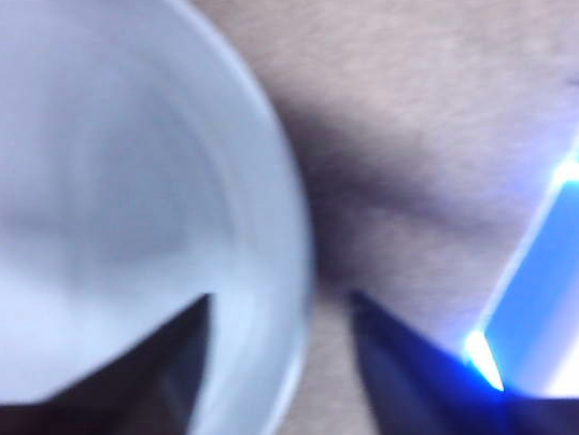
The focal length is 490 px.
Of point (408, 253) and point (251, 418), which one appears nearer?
point (251, 418)

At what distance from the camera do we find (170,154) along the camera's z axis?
16.0 cm

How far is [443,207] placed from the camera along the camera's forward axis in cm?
15.6

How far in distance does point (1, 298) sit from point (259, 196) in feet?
0.34

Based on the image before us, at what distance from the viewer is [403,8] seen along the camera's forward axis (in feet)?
0.48

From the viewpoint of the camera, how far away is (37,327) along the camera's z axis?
17.5cm

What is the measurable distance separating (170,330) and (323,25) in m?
0.10

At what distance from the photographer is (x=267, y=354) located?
3.97 inches

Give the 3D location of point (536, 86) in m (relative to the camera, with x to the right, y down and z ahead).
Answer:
(0.073, -0.039, 0.146)

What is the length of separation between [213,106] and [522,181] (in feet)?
0.32

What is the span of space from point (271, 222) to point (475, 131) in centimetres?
6.9

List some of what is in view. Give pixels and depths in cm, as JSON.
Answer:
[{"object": "blue plate", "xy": [70, 165], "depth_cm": 16.4}]

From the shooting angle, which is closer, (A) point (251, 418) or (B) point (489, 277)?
(A) point (251, 418)

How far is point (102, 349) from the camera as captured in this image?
0.17 meters

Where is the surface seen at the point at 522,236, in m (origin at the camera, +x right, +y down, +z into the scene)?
(0.072, 0.006, 0.153)

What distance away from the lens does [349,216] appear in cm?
15.7

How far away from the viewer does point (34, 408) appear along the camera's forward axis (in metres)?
0.06

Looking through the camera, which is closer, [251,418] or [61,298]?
[251,418]
